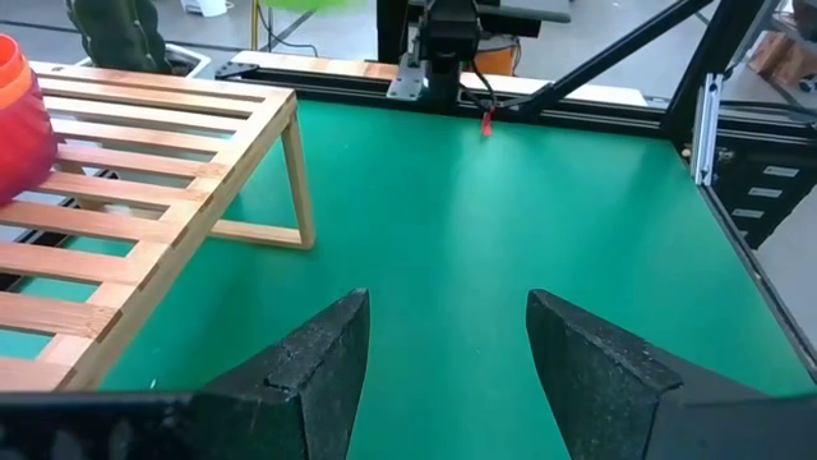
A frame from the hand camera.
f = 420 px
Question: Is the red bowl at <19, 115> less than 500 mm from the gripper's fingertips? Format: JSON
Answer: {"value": true}

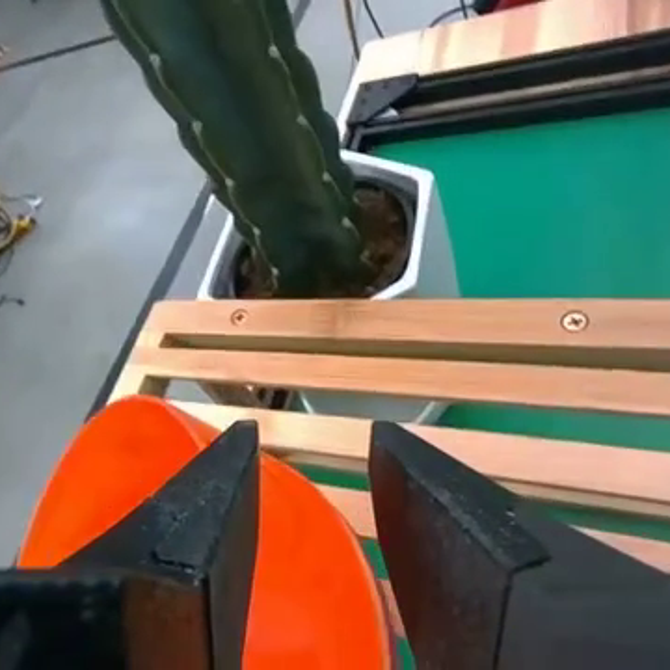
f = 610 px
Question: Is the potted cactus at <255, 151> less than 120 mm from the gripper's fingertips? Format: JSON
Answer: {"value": false}

